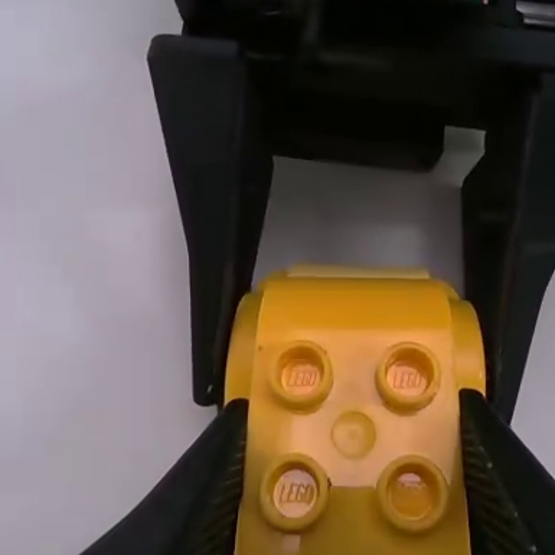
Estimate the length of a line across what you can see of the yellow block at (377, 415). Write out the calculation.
True size ≈ 3.2 cm
Edges: (250, 415), (457, 415)
Size in the image = 457 - 250 = 207 px
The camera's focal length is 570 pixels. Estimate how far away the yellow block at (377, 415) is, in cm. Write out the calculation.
Depth = focal length · true size / size in the image = 570 · 3.2 / 207 = 8.8 cm
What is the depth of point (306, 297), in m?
0.097
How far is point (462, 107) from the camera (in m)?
0.134
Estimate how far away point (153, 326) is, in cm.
15.3
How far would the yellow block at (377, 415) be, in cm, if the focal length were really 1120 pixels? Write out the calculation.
Depth = focal length · true size / size in the image = 1120 · 3.2 / 207 = 17.3 cm
